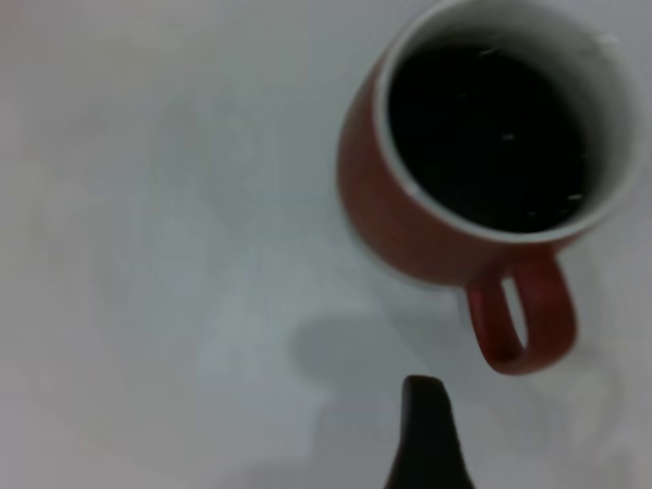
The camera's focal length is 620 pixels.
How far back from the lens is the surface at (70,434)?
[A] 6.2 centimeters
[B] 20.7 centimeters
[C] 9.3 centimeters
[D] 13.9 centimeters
B
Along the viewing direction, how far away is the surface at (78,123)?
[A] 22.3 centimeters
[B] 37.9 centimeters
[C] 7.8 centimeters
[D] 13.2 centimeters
A
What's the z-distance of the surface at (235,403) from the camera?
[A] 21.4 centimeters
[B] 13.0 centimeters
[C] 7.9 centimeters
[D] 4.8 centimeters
A
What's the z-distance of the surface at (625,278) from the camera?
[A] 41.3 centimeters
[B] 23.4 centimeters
B
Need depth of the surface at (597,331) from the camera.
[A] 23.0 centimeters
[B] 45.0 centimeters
A
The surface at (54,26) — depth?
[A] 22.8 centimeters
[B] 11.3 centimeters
A
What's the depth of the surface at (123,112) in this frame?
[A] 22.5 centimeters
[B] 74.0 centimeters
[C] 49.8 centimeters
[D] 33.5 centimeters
A
